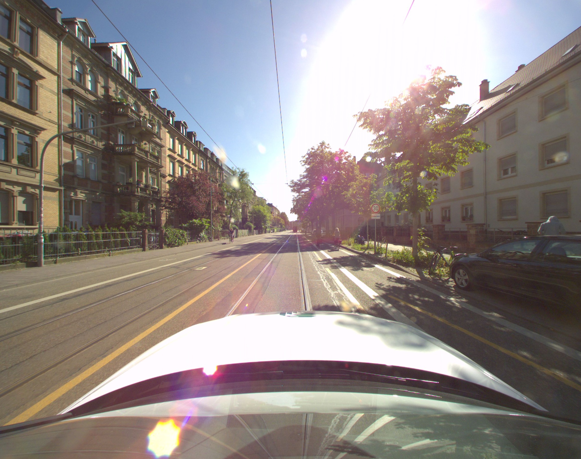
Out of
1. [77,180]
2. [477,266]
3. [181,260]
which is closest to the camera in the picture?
[477,266]

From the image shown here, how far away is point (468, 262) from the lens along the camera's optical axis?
539 cm

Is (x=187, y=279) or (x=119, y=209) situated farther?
(x=119, y=209)

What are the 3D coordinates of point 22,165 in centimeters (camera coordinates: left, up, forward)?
(1708, 390, 1366)

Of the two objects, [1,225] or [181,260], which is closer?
[181,260]

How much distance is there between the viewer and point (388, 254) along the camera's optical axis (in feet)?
38.6

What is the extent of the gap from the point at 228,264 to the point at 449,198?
72.9ft

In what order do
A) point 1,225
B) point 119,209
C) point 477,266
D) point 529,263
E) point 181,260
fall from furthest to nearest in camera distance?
1. point 119,209
2. point 1,225
3. point 181,260
4. point 477,266
5. point 529,263

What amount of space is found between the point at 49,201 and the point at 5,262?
8.80 meters

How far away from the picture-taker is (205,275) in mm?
7239

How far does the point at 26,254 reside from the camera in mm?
9184

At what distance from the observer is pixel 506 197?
616 inches

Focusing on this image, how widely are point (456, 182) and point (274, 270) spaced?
21.2m

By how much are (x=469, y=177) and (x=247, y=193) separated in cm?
3530

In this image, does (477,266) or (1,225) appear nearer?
(477,266)

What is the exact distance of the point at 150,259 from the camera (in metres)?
12.0

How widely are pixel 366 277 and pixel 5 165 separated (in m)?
20.3

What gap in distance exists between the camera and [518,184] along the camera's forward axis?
14.8 metres

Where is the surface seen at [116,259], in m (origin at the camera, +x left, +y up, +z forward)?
(9.45, -1.64, 11.54)

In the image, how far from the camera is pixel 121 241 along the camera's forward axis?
14.2 meters

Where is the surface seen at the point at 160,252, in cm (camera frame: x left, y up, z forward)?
(905, -165, 1472)

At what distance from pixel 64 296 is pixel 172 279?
2.29m

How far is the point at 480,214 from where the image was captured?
58.7ft
